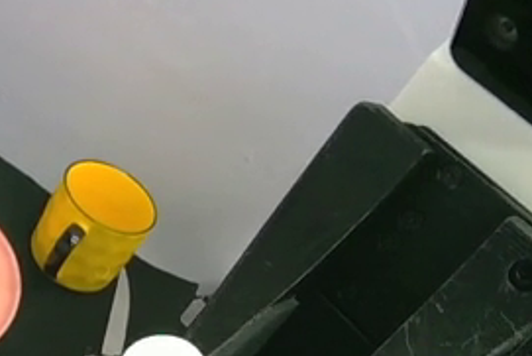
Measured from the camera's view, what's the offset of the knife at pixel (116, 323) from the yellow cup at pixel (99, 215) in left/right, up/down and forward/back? 1.2 centimeters to the right, 9.3 centimeters down, 3.0 centimeters forward
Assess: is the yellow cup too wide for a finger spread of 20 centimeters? No
